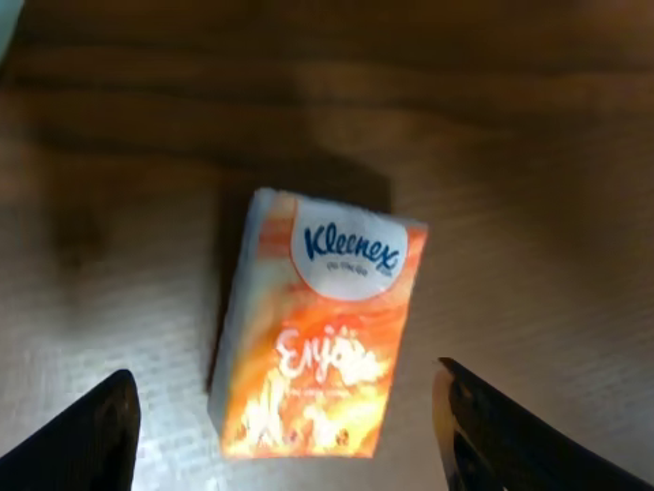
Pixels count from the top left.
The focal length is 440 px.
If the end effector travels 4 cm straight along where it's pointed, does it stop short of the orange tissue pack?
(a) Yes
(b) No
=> (b) No
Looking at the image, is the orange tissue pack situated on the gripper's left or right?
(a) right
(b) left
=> (a) right
